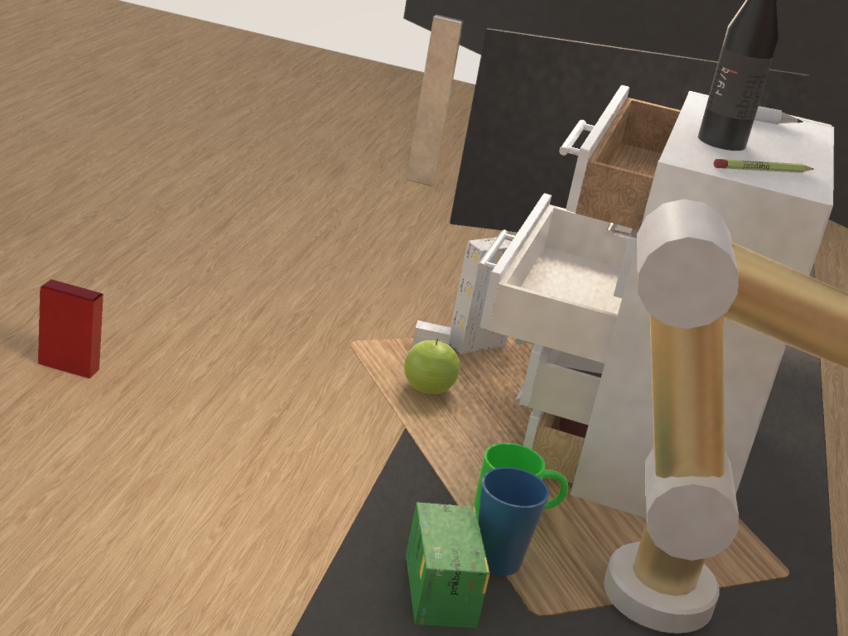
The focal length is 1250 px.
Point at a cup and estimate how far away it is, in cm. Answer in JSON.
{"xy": [508, 520], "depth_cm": 141.8}
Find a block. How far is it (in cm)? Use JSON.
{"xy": [431, 333], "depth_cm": 191.5}
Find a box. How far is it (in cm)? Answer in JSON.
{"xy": [446, 566], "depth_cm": 134.2}
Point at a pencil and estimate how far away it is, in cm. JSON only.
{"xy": [761, 166], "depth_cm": 145.9}
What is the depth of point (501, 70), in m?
1.924
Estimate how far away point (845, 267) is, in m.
4.777
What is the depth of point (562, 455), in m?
1.637
